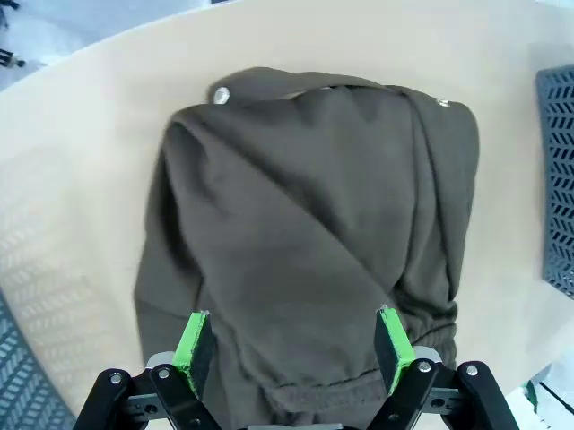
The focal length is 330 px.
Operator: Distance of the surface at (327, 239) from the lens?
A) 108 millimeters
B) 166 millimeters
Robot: B
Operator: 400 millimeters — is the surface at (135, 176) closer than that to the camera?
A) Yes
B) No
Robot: A
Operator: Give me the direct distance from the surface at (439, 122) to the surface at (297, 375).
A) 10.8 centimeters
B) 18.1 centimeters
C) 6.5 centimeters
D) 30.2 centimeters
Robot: B
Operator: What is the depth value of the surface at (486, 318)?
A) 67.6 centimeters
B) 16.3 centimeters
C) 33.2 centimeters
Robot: C
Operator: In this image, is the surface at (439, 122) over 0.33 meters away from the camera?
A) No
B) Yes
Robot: A
